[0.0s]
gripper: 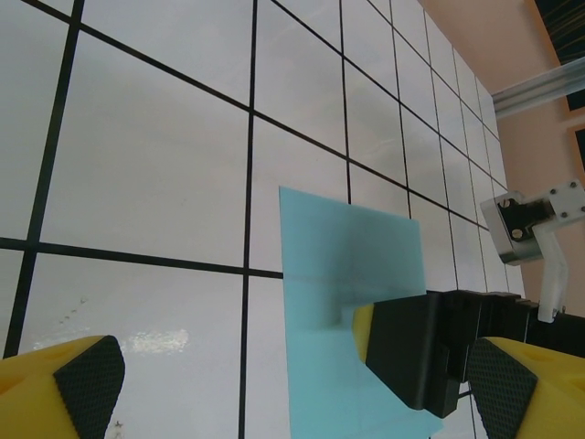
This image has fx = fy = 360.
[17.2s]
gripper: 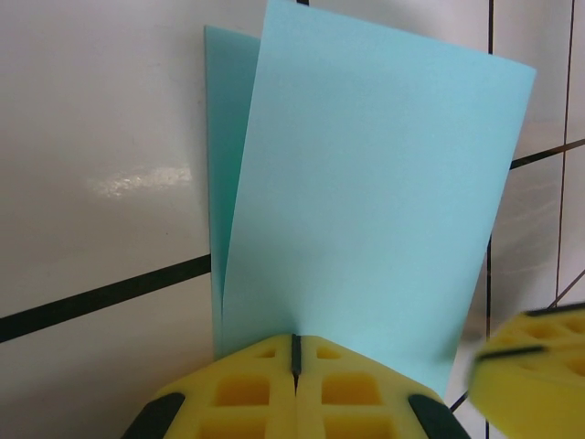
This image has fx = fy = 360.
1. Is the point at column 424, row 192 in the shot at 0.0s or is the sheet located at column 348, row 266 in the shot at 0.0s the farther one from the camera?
The point at column 424, row 192 in the shot at 0.0s
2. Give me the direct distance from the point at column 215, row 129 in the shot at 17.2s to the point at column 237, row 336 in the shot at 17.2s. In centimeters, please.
~4.8 cm
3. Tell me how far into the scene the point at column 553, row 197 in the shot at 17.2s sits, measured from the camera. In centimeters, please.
~21.3 cm
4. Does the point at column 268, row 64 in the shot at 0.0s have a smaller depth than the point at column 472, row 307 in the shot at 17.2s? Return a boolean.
False
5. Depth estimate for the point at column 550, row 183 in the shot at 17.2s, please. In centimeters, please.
~20.7 cm
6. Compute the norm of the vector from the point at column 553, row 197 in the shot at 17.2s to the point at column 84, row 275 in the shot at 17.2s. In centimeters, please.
~24.5 cm
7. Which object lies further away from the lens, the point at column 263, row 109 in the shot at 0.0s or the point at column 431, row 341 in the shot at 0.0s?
The point at column 263, row 109 in the shot at 0.0s
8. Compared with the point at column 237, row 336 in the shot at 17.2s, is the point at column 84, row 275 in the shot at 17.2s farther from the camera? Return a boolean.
False
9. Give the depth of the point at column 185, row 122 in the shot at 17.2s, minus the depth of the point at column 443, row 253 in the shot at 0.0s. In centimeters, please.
-32.3 cm
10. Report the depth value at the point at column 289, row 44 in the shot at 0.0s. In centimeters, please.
~26.6 cm
